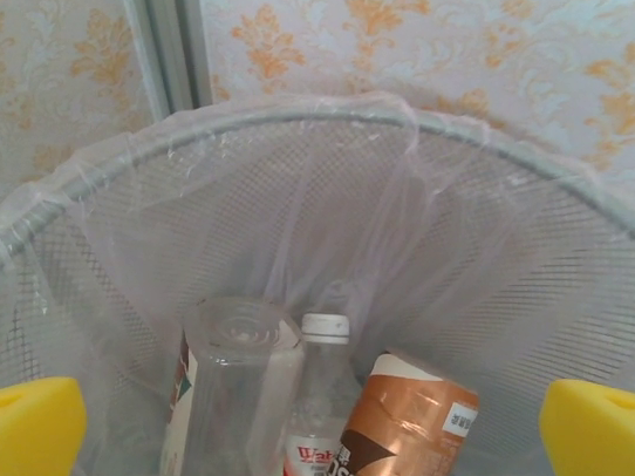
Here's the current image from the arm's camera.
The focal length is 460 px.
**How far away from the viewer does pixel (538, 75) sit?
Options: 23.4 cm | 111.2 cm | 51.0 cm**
23.4 cm

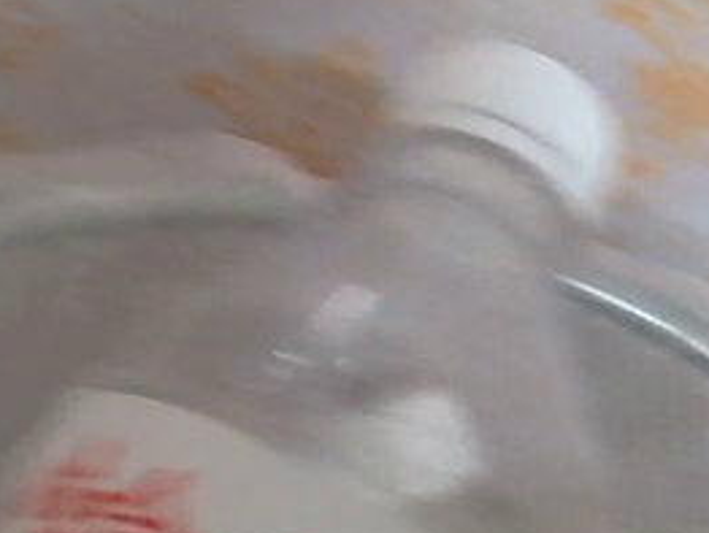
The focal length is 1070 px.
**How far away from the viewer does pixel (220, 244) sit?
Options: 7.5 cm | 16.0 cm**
16.0 cm

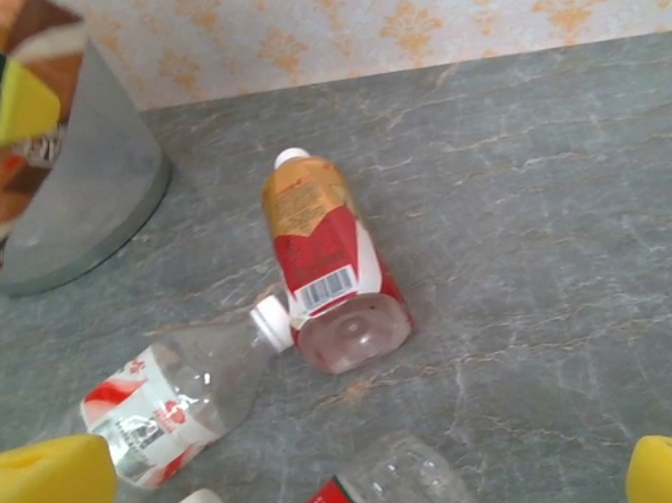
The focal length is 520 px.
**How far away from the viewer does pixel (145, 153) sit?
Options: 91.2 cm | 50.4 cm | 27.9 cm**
50.4 cm

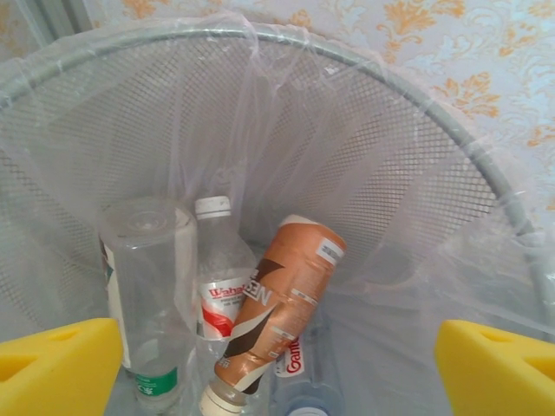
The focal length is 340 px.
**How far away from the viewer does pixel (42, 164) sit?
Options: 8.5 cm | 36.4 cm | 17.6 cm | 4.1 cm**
17.6 cm

